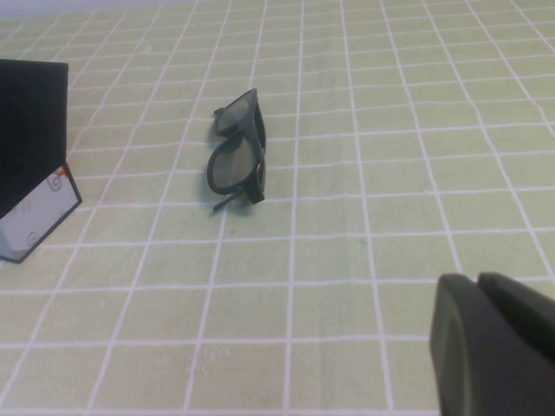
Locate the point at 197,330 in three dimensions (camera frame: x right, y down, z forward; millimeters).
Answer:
(-44, 62, 293)

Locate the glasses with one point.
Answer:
[238,157]

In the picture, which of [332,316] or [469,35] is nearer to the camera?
[332,316]

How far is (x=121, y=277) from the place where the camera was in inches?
13.00

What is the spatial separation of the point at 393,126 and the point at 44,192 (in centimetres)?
27.0

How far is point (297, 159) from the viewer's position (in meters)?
0.412

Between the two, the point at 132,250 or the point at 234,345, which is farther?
the point at 132,250

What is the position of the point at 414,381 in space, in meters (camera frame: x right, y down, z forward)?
(0.068, 0.080, 0.259)

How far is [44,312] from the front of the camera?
1.030 feet

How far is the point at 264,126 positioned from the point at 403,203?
0.150 meters

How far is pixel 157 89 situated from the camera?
52.6cm

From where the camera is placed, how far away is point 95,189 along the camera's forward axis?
405 mm

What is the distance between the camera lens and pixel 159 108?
0.494 metres

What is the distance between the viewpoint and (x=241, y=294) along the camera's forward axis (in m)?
0.311

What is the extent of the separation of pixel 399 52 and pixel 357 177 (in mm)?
217

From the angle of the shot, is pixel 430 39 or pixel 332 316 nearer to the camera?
pixel 332 316

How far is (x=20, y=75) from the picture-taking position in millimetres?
354

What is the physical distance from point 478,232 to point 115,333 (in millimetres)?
227
